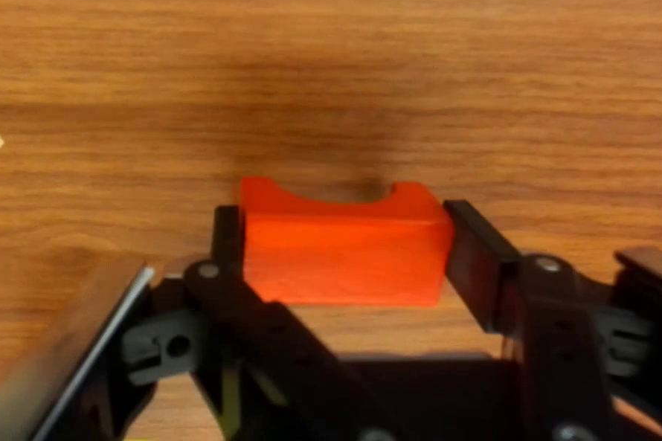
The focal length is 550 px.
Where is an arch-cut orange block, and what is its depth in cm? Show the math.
Pixel: (338, 253)
Edge pixels: (343, 304), (346, 205)
Span in pixels = √((346 − 343)² + (304 − 205)²) = 99 px
Actual span ≈ 2.9 cm
Distance from the camera = focal length × actual span / span in pixels = 550 × 2.9 / 99 = 16.1 cm
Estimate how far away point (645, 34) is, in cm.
17.7
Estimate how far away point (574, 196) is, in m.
0.20
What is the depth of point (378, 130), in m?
0.18
